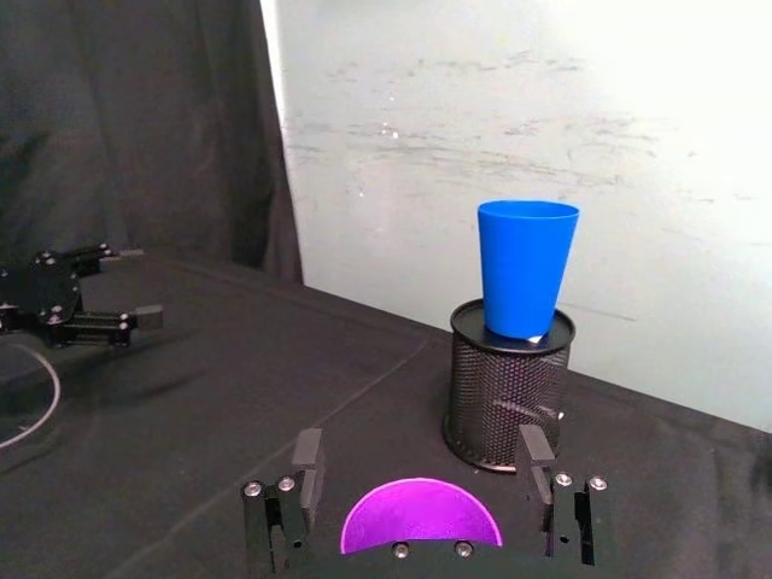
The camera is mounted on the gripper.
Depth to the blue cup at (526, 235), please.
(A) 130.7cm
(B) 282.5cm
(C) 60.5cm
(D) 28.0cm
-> D
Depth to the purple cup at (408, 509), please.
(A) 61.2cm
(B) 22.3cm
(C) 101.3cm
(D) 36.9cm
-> B
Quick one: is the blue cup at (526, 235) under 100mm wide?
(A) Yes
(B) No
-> A
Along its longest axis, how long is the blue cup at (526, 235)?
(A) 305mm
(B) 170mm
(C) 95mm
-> C
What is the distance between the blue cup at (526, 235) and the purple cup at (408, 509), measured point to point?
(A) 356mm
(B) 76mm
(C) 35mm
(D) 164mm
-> D
